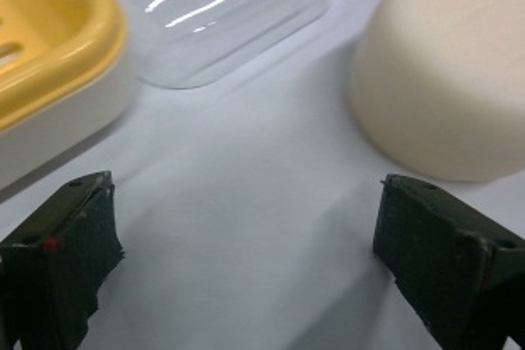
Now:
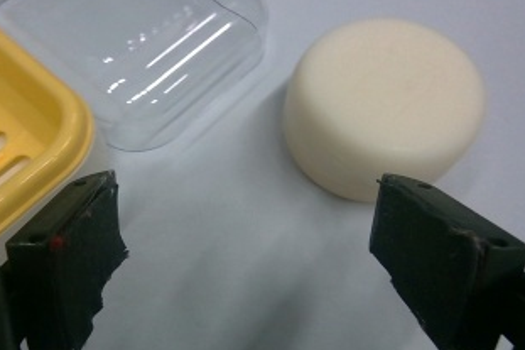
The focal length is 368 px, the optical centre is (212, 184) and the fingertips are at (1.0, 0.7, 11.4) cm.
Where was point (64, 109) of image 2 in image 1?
[93, 6]
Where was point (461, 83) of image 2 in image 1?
out of view
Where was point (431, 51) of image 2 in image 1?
out of view
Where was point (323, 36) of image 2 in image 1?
out of view
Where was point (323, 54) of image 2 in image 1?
out of view
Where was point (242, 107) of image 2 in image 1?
[299, 57]
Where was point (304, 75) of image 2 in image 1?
[394, 4]
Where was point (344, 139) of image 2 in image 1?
[439, 82]
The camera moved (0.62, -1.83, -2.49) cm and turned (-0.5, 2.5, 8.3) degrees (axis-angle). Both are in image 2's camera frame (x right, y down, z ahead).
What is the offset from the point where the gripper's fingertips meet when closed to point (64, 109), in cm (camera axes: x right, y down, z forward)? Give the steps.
Same point in image 1: (93, 6)
Lens distortion: small
With the camera's turn undone = (93, 6) rotated by (0.5, -2.5, -8.3) degrees = (49, 20)
Parallax in y = 20 - 109 = -89 px
Pixels from centre = 20 - 184 = -164 px
Depth = (focal length · move down - pixels from centre · move ahead) / parallax = (368 · (-1.83) - (-164) · (-2.49)) / (-89) = (-673.44 - 408.36) / (-89) = -1081.8 / (-89) = 12.2 cm
Right of the camera = (x - centre x) · depth / focal length = (64 - 212) · 12.2 / 368 = -4.9 cm
Down from the camera = (y - centre y) · depth / focal length = (109 - 184) · 12.2 / 368 = -2.5 cm
Offset = (right, down, depth) - fingertips = (-4.9, -2.5, 12.2) - (1.0, 0.7, 11.4) = (-5.9, -3.2, 0.8) cm
If I closed now, would that point be between the fingertips? no
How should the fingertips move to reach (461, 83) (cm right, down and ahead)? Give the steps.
Same point in image 1: out of view, so can't triangulate
Depth ≈ 12.0 cm
Right of the camera = (x - centre x) · depth / focal length = (461 - 212) · 12.0 / 368 = 8.1 cm
Down from the camera = (y - centre y) · depth / focal length = (83 - 184) · 12.0 / 368 = -3.3 cm
Offset = (right, down, depth) - fingertips = (8.1, -3.3, 12.0) - (1.0, 0.7, 11.4) = (7.1, -4.0, 0.6) cm
If I closed now, would that point be between the fingertips? no
